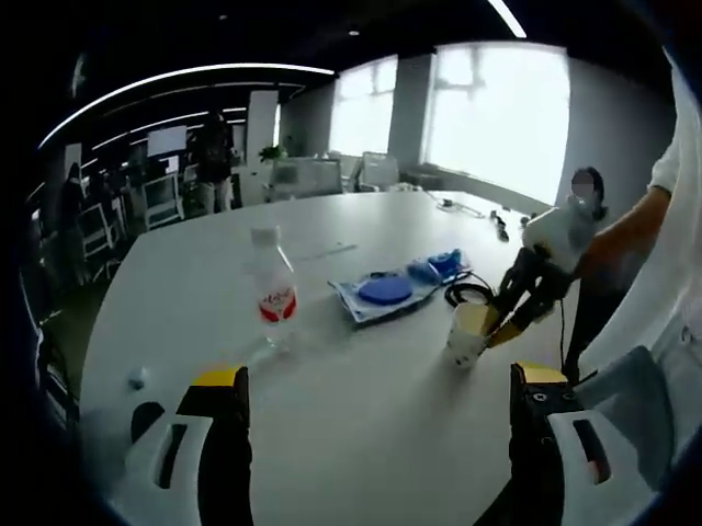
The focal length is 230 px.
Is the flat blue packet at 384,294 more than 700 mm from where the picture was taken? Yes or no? no
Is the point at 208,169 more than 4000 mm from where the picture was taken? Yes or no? no
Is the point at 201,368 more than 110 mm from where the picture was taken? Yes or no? yes
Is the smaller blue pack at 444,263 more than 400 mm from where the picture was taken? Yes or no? yes
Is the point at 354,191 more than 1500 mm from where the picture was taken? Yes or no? yes
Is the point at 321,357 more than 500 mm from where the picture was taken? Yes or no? no
